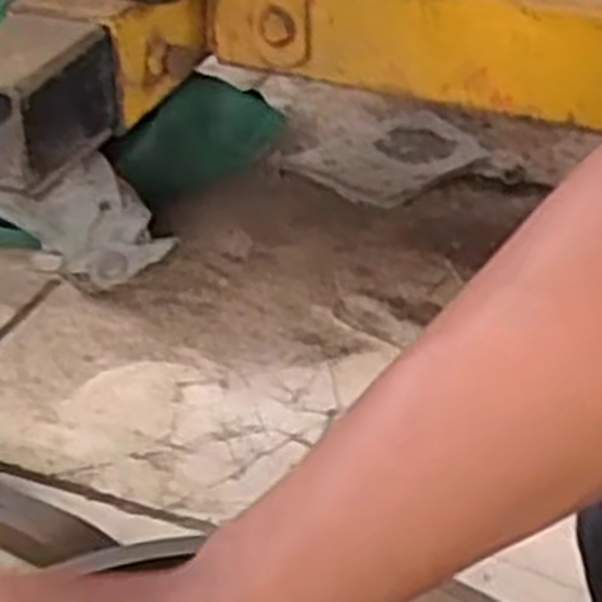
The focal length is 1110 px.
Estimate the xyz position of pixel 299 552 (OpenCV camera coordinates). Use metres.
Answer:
(-0.001, 0.077, 0.338)

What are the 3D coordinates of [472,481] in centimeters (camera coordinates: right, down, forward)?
(5.0, 5.3, 32.8)

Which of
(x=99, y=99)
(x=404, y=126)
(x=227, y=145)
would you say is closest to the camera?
(x=99, y=99)

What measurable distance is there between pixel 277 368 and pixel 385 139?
29.7cm

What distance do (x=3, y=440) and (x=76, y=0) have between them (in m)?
0.258

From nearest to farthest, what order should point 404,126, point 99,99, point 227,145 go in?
point 99,99, point 227,145, point 404,126

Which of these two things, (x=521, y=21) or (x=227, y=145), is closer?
(x=521, y=21)

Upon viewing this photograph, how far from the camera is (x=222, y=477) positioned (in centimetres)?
56.0

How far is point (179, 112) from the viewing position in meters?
0.745

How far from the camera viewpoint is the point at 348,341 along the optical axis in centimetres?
66.0

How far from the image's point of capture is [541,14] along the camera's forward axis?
2.099ft

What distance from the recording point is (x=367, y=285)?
711 mm

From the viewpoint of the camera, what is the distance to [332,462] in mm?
344

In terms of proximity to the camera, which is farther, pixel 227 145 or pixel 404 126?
pixel 404 126

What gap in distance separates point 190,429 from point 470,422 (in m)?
0.287

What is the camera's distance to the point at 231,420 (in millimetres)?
596

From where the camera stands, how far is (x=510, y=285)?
33.0 centimetres

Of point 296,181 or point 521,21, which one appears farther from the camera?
point 296,181

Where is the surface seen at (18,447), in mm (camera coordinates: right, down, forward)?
(-149, 77, 574)

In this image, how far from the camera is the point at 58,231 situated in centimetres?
64.4

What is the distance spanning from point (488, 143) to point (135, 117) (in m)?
0.305

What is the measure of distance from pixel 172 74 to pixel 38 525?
0.319m

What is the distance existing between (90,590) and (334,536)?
0.086 m
